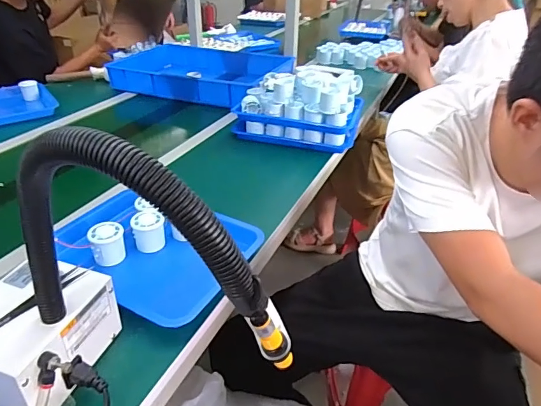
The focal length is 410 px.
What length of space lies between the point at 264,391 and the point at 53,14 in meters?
1.844

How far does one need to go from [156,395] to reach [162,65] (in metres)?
1.414

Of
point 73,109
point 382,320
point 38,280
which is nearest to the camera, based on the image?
point 38,280

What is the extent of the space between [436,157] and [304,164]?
0.663 metres

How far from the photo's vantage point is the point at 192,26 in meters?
1.711

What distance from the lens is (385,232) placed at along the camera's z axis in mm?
903

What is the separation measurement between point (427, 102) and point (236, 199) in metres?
0.690

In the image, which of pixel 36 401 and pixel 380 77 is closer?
pixel 36 401

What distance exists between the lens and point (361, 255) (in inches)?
37.07

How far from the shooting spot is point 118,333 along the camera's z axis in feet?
1.874

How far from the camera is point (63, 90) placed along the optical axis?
145.3 centimetres

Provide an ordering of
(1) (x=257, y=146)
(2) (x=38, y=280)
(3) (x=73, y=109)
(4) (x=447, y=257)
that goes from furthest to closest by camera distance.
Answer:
(3) (x=73, y=109) > (1) (x=257, y=146) > (4) (x=447, y=257) > (2) (x=38, y=280)

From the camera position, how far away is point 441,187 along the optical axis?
1.863ft

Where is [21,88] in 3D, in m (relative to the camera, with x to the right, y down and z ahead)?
(-0.846, -0.389, 1.362)

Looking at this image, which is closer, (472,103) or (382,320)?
(472,103)

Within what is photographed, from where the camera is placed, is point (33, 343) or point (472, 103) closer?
point (33, 343)

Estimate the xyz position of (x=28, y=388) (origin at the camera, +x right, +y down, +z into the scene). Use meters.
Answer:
(-0.254, 0.195, 0.423)

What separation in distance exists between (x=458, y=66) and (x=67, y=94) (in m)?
1.276

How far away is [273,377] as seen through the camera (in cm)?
87.8

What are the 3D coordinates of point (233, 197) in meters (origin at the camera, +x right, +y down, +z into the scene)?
(-0.110, -0.017, 1.214)

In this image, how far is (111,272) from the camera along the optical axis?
688 millimetres

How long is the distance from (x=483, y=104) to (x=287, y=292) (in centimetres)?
51.3

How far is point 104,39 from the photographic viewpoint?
5.771 ft
